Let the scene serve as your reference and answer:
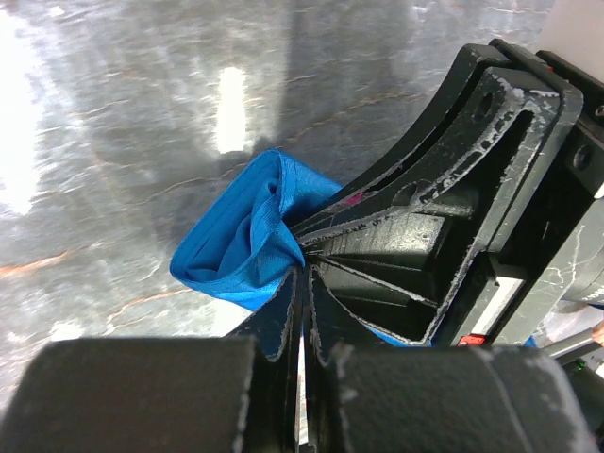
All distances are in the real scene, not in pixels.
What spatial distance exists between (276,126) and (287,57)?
26 millimetres

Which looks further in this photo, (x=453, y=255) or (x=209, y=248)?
(x=209, y=248)

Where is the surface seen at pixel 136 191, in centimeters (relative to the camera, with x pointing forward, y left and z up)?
(13.7, 6.3, 1.4)

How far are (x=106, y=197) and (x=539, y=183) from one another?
14.3 cm

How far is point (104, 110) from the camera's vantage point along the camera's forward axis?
0.120m

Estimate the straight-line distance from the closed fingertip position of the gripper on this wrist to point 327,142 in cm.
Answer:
5.9

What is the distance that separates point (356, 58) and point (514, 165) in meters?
0.084

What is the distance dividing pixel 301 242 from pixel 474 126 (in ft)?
0.230

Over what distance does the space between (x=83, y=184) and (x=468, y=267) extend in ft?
0.437

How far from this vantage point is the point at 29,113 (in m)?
0.112

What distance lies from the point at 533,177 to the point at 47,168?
0.485 feet

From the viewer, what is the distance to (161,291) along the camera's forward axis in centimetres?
16.1

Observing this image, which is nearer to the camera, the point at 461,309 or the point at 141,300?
the point at 461,309

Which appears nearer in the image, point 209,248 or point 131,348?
point 131,348

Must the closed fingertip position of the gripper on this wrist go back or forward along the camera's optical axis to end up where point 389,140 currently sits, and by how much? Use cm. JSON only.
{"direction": "forward", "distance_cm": 2.8}

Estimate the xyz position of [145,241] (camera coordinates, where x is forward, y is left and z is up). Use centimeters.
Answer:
(14.7, 6.5, -0.5)

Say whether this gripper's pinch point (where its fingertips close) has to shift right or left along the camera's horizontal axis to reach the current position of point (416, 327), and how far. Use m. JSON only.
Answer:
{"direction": "right", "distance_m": 0.044}

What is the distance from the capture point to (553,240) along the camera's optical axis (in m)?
0.101

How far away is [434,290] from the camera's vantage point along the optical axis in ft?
0.442

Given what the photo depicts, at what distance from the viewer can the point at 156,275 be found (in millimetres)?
156

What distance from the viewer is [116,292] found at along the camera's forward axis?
0.498 ft

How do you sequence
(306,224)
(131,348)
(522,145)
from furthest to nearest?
(306,224)
(522,145)
(131,348)

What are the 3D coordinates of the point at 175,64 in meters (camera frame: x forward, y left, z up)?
(0.123, 0.044, 0.055)

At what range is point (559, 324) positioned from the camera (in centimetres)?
39.5

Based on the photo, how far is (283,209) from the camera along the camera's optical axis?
0.456ft

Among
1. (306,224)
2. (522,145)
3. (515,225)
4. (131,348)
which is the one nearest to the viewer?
(131,348)

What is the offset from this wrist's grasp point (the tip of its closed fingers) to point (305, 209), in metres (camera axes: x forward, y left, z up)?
(0.000, -0.001, 0.026)
